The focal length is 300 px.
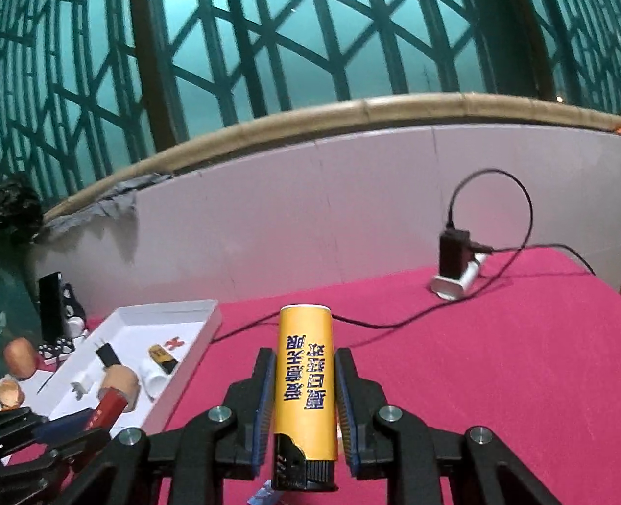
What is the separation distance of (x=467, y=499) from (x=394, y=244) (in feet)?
1.581

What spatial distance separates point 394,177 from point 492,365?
32.2 centimetres

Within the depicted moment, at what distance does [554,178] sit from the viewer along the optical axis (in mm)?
456

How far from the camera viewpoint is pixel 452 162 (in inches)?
18.11

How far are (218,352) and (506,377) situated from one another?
1.273 feet

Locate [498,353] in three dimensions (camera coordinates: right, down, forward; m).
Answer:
(0.226, 0.115, 0.295)

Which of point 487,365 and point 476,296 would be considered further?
point 476,296

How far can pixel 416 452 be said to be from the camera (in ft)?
0.190

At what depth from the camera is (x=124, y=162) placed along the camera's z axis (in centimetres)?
66.7

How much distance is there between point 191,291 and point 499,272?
568 millimetres

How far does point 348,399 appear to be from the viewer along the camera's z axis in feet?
0.284

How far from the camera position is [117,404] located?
0.535ft

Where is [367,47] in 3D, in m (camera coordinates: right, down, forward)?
(0.137, -0.492, 0.592)

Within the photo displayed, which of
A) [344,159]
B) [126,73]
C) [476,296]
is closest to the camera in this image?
[476,296]

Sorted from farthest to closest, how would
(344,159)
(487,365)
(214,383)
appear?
1. (344,159)
2. (214,383)
3. (487,365)

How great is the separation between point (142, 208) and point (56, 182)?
1.773ft

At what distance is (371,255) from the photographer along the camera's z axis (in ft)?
1.704

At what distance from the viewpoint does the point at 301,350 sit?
0.115m

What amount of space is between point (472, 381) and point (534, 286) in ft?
0.762

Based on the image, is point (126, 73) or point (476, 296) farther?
point (126, 73)

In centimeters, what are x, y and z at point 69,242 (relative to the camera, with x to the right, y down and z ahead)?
(-53.1, -3.5, 51.2)

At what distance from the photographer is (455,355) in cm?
31.5

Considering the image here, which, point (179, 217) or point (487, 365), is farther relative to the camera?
point (179, 217)
